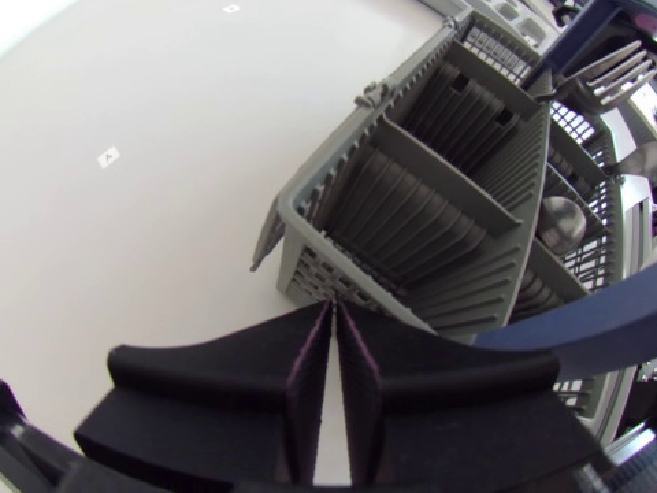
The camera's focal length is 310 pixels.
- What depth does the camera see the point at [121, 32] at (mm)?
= 238
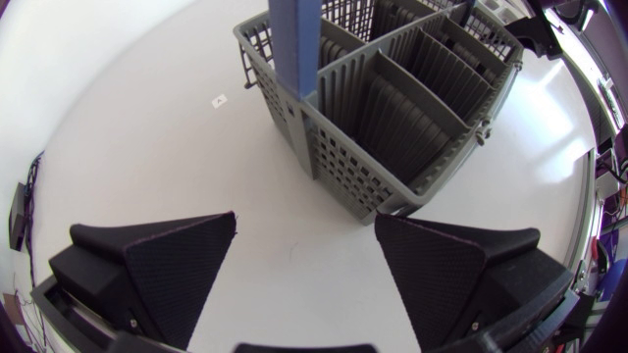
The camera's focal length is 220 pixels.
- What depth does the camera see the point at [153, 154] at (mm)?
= 231
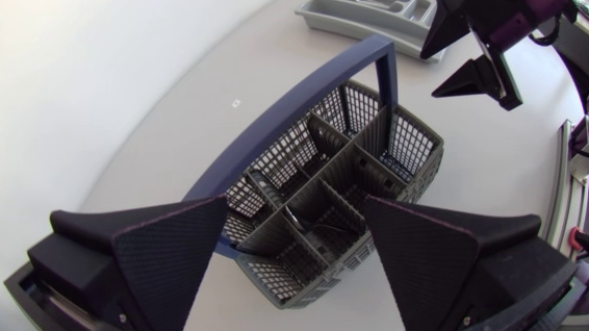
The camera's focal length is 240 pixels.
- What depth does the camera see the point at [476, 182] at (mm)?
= 269
